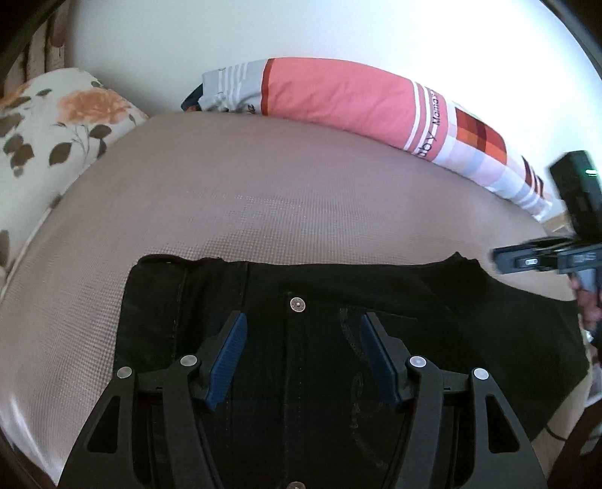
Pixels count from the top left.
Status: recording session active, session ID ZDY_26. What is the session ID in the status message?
The session ID is ZDY_26.
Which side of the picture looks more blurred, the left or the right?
The right side.
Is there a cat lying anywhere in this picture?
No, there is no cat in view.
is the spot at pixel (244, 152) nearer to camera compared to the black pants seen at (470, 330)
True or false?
False.
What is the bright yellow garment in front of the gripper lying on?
The garment is black, on a beige surface.
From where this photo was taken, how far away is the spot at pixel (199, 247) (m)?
0.185 m.
